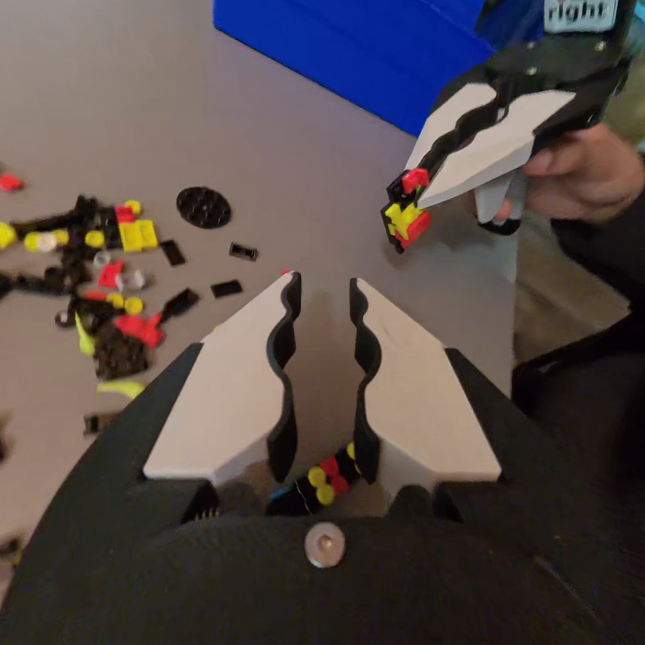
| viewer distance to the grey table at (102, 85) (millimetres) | 227 |
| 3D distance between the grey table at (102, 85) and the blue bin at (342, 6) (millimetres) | 203 |
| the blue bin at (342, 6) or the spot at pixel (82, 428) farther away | blue bin at (342, 6) |
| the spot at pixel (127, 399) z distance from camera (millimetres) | 152 |
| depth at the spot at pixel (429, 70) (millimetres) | 309 |
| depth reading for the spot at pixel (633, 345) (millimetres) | 368 |
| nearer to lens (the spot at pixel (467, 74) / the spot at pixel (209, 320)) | spot at pixel (209, 320) |
